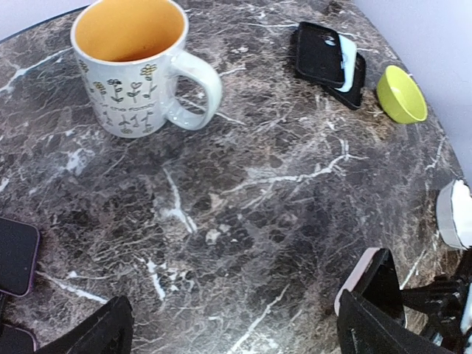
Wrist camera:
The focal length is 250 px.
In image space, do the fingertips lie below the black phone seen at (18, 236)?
yes
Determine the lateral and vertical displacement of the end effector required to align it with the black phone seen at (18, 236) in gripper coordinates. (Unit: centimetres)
20.3 centimetres to the left, then 3.6 centimetres down
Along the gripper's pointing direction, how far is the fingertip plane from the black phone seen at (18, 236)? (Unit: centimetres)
~7.6 centimetres
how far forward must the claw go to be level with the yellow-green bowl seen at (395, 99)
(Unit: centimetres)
~29.4 centimetres
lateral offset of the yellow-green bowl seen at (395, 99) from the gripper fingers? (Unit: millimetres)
261 millimetres to the right
